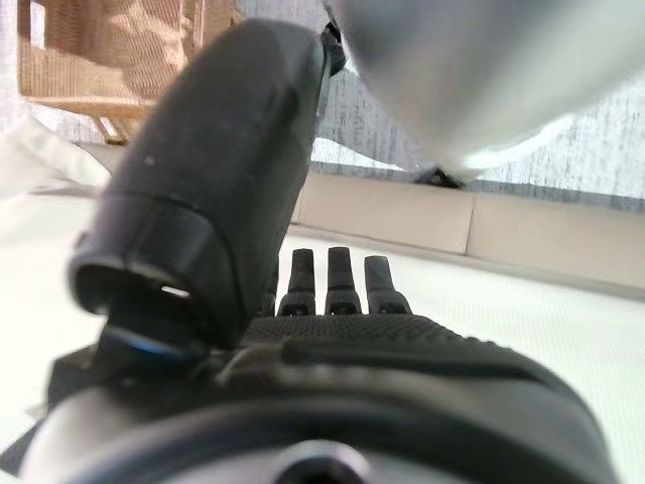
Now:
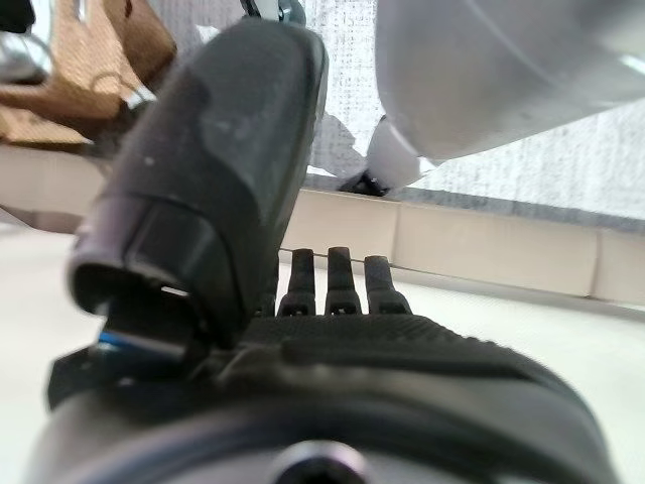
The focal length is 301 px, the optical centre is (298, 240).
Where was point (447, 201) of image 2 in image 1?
[533, 194]
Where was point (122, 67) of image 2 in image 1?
hidden
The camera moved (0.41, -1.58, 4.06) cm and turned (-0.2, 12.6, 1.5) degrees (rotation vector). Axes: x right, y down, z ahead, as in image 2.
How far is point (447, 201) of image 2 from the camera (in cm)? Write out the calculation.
In image 1: (533, 194)
Lens distortion: small
Corrected for the turn = (533, 194) rotated by (0.2, -12.6, -1.5) degrees = (440, 194)
Parallax in x = 440 - 447 = -7 px, too small to triangulate
Estimated depth ≈ 56.2 cm
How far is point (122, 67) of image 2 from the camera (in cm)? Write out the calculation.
In image 1: hidden, so can't triangulate
Estimated depth ≈ 45.5 cm
